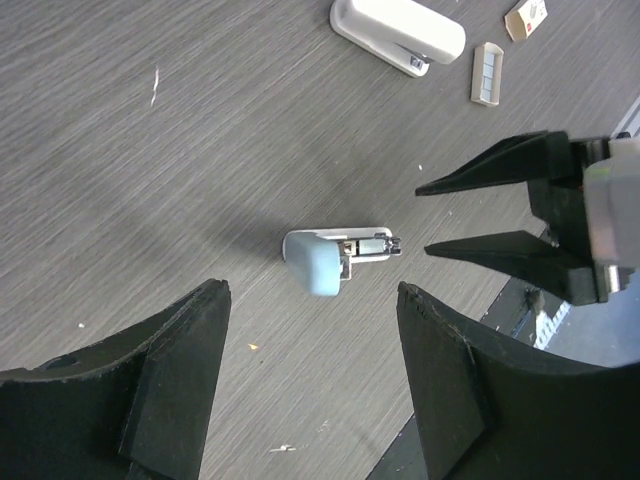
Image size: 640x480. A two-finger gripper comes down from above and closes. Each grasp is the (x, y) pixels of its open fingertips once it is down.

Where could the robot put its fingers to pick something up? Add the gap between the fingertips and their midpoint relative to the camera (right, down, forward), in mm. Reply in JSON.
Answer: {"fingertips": [[482, 119], [485, 34]], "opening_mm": 88, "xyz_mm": [171, -173, 409]}

